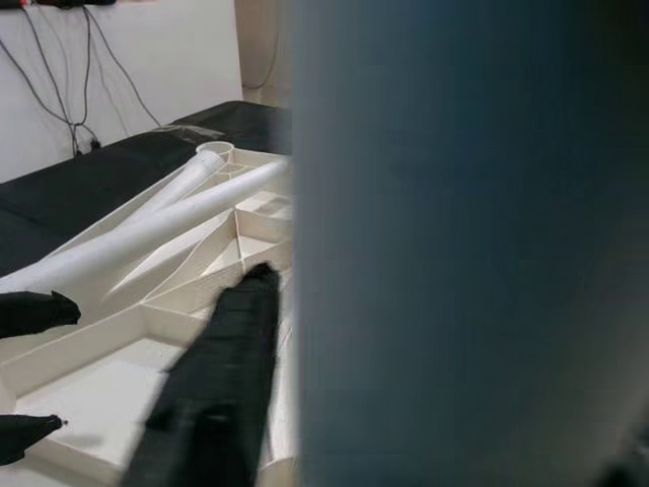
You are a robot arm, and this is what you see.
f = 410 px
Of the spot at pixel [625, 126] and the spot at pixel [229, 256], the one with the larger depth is the spot at pixel [229, 256].
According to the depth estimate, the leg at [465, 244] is 6 cm from the camera.
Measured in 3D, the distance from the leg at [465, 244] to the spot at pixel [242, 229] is 44 cm.
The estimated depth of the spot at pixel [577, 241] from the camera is 5 cm.
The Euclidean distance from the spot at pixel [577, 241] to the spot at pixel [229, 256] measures 42 cm.
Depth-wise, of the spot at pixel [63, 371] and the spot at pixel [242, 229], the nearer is the spot at pixel [63, 371].
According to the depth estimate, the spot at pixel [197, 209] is 43 cm from the camera.
